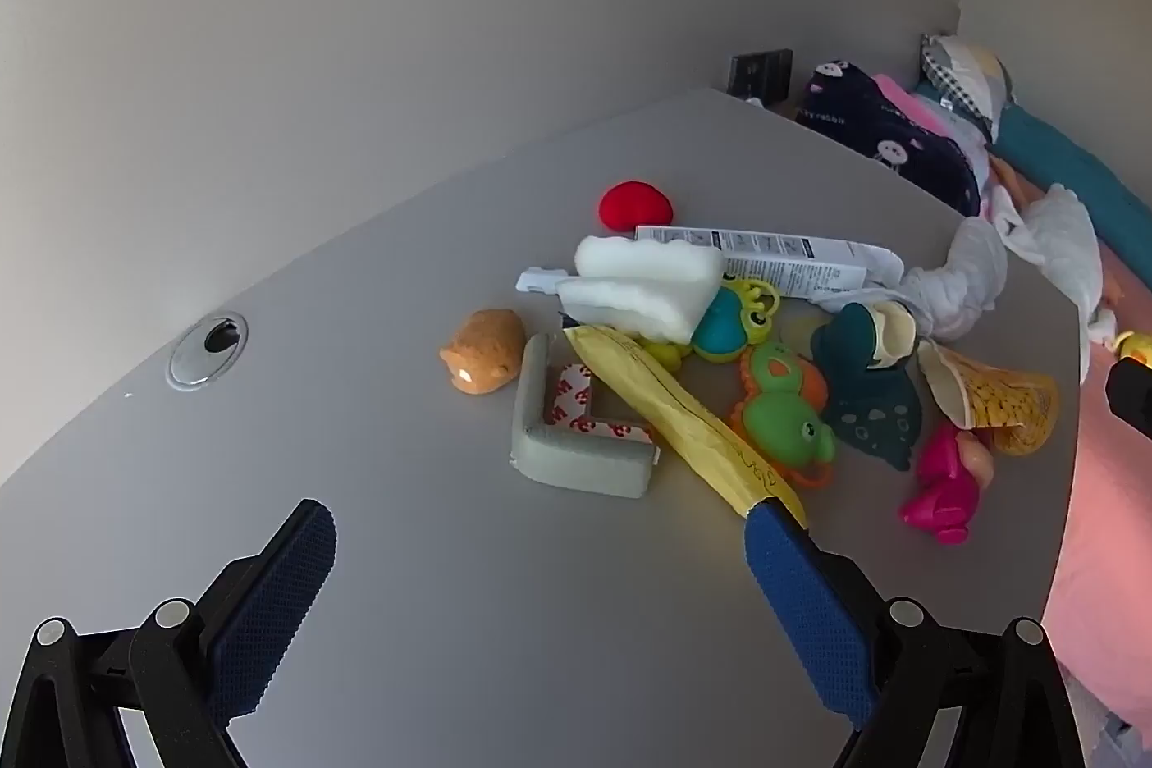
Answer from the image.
proximity winner the white carton vs the yellow wrapper located at (706, 444): The yellow wrapper
the brown plush toy width, estimated: 1.6 inches
Euclidean the brown plush toy located at (483, 355)–the yellow wrapper located at (706, 444): 4.1 inches
